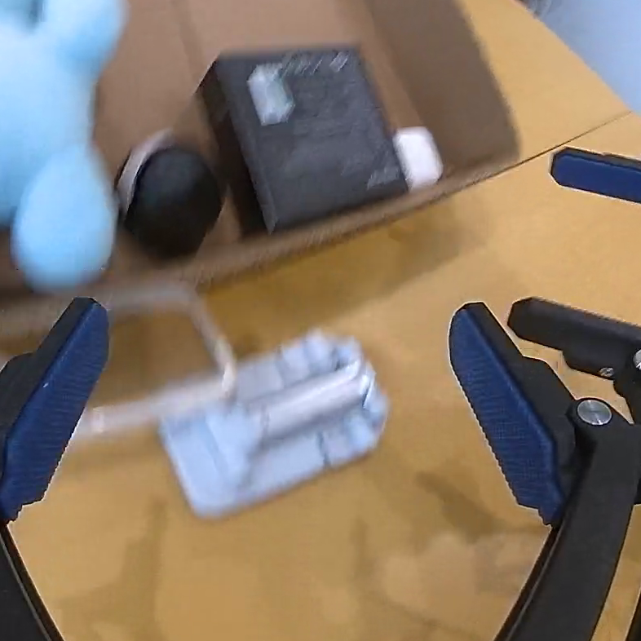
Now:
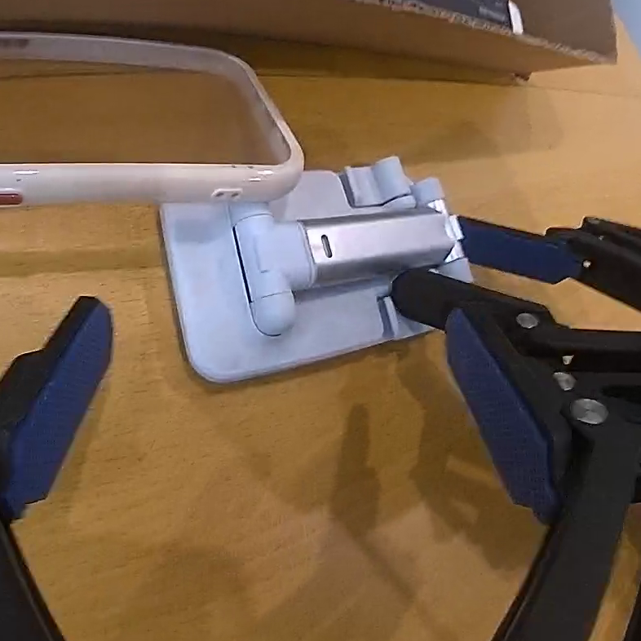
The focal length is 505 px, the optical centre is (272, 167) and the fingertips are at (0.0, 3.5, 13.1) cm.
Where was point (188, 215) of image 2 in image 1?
[175, 417]
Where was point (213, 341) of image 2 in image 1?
[205, 493]
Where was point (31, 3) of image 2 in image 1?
[36, 315]
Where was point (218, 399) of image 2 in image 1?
[215, 530]
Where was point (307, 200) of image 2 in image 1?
[253, 384]
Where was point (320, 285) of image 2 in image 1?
[271, 443]
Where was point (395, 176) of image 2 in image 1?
[318, 346]
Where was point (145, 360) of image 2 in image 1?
[166, 511]
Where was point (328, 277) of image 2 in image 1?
[275, 437]
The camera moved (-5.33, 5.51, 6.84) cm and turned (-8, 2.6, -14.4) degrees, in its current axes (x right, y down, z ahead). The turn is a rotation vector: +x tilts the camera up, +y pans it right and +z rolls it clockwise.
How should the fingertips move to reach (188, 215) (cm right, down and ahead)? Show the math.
Match in image 1: (175, 417)
Lens distortion: too large to triangulate
Depth ≈ 14.5 cm
Right of the camera = (x − centre x) × depth / focal length = (188 − 272) × 14.5 / 505 = -2.4 cm
Down from the camera = (y − centre y) × depth / focal length = (215 − 167) × 14.5 / 505 = 1.4 cm
From the fingertips = (right, down, depth) − fingertips = (-2.4, 1.4, 14.5) − (0.0, 3.5, 13.1) = (-2.4, -2.1, 1.4) cm
Between the fingers? no
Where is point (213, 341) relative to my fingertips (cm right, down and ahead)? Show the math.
Match in image 1: (205, 493)
Lens distortion: too large to triangulate
Depth ≈ 13.3 cm
Right of the camera ≈ -1.6 cm
Down from the camera ≈ 4.8 cm
From the fingertips = (right, down, depth) − fingertips = (-1.6, 4.8, 13.3) − (0.0, 3.5, 13.1) = (-1.6, 1.3, 0.2) cm
Between the fingers? maybe
